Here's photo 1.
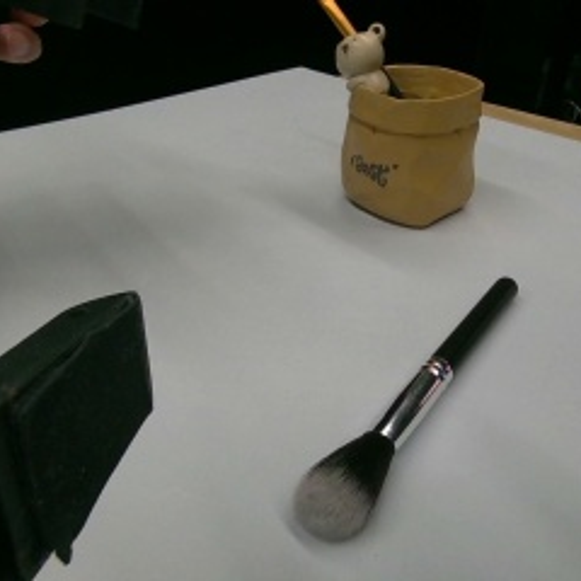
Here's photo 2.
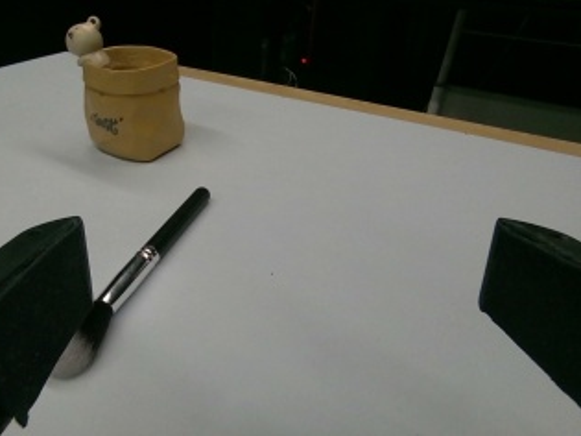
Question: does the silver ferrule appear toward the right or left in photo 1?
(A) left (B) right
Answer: (B) right

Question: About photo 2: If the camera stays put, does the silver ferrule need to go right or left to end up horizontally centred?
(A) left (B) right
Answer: (B) right

